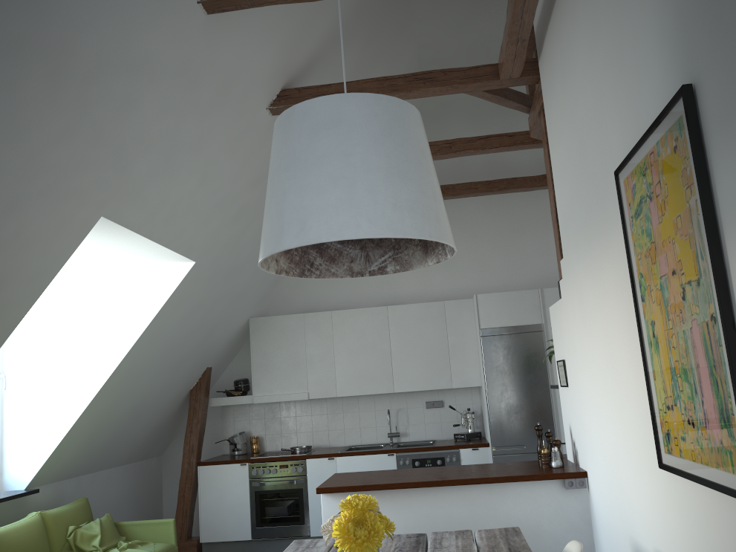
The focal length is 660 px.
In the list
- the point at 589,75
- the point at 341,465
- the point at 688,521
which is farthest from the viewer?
the point at 341,465

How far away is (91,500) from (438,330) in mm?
3644

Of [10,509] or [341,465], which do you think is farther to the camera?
[341,465]

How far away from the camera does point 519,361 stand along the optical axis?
21.0 ft

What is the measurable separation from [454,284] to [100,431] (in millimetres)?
3883

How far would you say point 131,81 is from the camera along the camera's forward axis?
10.8ft

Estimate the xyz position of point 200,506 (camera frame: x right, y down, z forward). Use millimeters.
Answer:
(-1662, 2290, 6556)

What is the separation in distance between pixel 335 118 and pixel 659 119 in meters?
1.05

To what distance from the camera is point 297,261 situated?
256 cm

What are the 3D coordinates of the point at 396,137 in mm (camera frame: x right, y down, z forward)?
(94, -450, 2144)

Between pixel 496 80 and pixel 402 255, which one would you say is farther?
pixel 496 80

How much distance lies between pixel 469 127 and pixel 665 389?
18.7 ft

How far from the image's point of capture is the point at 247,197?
207 inches

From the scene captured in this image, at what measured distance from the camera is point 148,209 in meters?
4.12

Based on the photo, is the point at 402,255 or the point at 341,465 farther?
the point at 341,465

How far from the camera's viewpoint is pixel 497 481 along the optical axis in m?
4.05

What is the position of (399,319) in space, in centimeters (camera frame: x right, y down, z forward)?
(33, 45, 692)

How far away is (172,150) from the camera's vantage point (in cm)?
395

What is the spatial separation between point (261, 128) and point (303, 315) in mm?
2737

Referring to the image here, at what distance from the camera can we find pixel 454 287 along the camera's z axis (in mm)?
7362

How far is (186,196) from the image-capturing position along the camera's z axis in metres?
4.42

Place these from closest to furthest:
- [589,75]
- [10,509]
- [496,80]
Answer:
[589,75] → [496,80] → [10,509]

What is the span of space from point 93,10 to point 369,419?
17.4 ft
